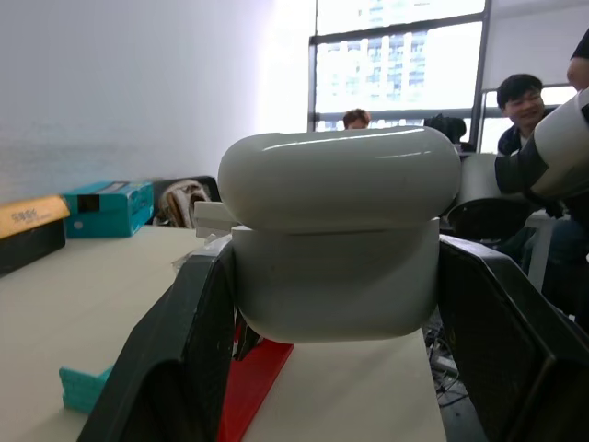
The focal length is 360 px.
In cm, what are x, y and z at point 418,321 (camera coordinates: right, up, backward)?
(3.1, -2.2, -8.4)

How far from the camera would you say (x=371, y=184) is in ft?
0.241

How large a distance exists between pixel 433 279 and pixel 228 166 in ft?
0.179

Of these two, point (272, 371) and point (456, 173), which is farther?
point (272, 371)

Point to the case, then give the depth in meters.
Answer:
[340,239], 0.085 meters

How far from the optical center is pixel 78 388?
0.274 metres

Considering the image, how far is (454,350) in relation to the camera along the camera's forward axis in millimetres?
81

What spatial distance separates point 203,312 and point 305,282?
1.12 inches

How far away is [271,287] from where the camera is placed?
0.291 ft

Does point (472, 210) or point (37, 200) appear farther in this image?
point (37, 200)

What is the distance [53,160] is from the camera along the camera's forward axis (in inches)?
34.88

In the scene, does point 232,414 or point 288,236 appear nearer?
point 288,236

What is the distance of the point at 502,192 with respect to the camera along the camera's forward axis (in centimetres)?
32.4

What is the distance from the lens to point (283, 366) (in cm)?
34.6

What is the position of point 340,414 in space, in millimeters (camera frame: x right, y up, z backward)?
(42, -149, -284)

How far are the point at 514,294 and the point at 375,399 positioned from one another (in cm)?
27.5

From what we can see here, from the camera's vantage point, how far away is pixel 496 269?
0.070 metres
